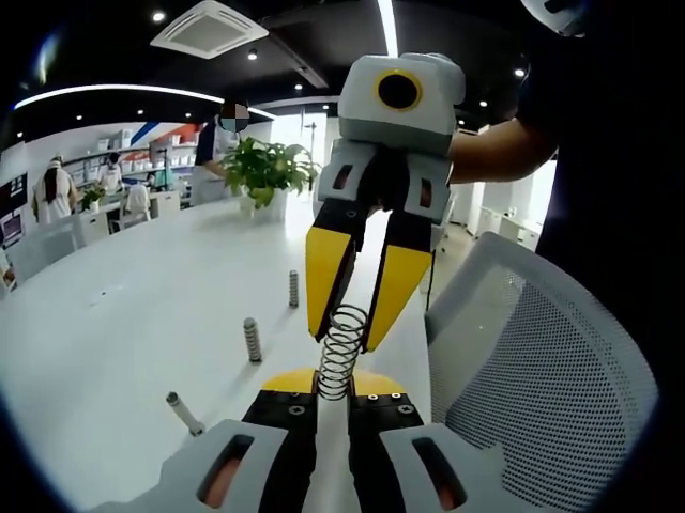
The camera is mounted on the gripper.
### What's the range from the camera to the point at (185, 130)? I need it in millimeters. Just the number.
3603

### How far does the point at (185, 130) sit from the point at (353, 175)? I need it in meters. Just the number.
5.806

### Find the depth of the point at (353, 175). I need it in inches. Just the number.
4.9

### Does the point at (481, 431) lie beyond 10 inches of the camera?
nope

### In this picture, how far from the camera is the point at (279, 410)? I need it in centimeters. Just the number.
6.7

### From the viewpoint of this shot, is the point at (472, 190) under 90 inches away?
nope

